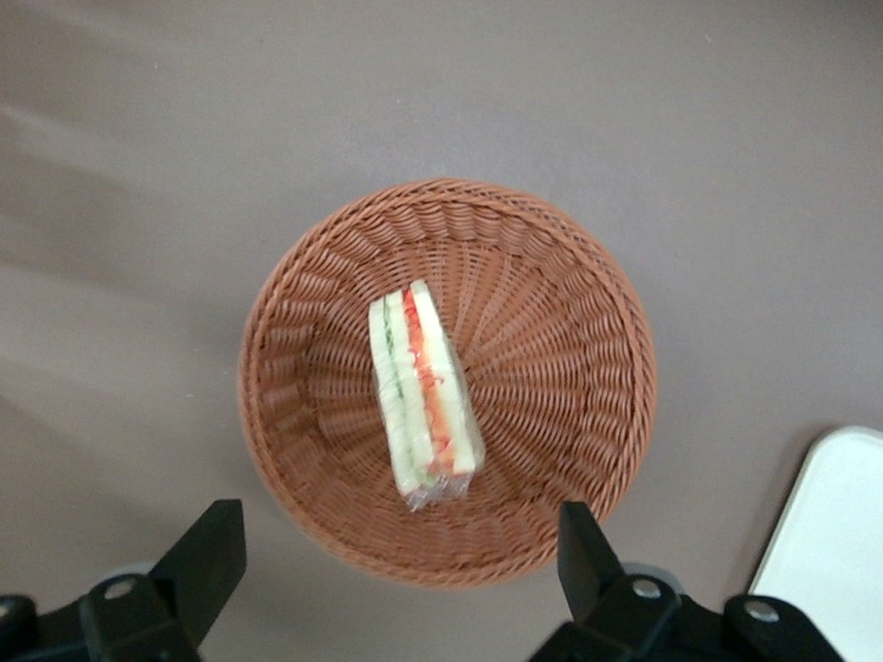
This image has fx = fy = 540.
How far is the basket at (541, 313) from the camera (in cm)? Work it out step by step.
True span ≈ 28.8 cm
Opposite edges: (285, 506), (609, 257)
Span in pixels = √((609 - 285)² + (506 - 257)²) = 409 px
Depth = focal length · true span / span in pixels = 540 · 28.8 / 409 = 38.0 cm
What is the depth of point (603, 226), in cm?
41.4
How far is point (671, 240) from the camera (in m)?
0.414
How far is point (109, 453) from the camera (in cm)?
44.1
